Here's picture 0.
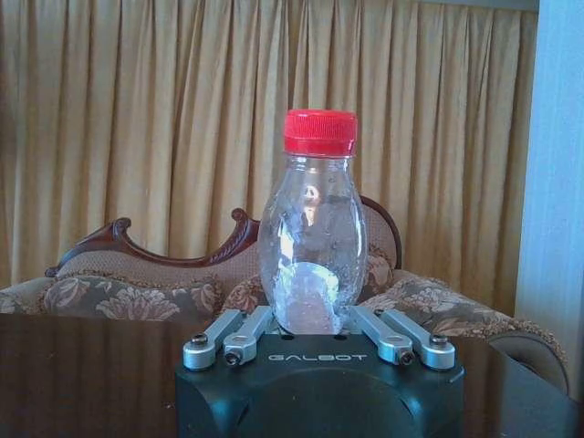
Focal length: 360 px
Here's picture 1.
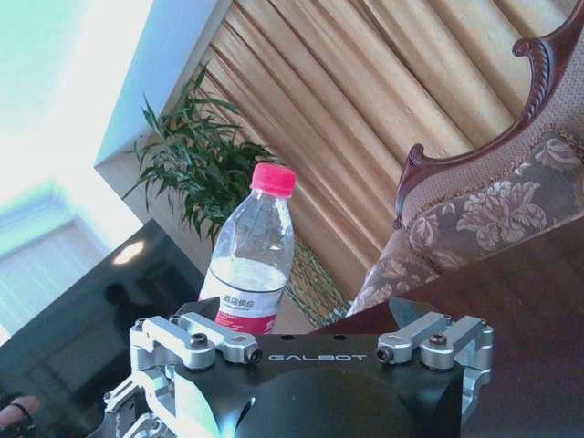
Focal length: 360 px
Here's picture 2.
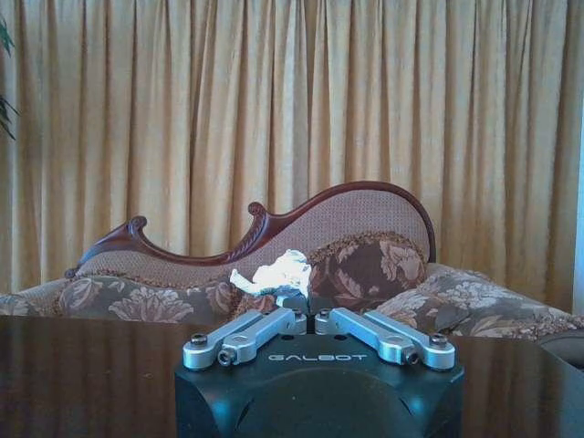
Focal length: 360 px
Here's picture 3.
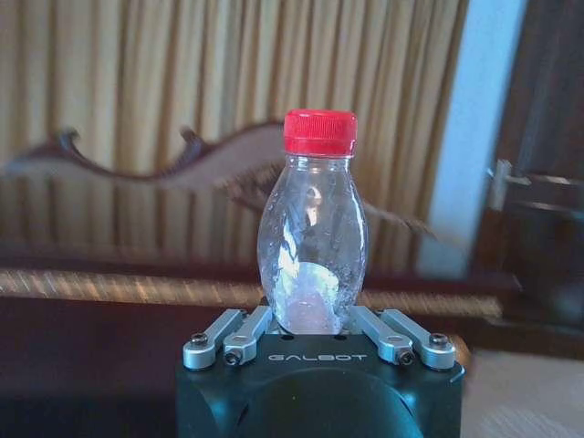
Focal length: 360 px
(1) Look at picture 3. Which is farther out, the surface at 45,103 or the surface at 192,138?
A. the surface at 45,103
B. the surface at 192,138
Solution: A.
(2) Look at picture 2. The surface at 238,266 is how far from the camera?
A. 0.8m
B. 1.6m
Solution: B.
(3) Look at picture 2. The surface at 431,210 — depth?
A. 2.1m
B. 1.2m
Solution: A.
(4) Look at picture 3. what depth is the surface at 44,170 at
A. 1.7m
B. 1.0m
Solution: A.
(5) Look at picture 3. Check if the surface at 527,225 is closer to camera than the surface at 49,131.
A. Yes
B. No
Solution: A.
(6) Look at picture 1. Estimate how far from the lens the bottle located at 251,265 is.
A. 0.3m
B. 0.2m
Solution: A.
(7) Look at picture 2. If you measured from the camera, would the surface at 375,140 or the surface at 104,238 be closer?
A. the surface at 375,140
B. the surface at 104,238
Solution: B.
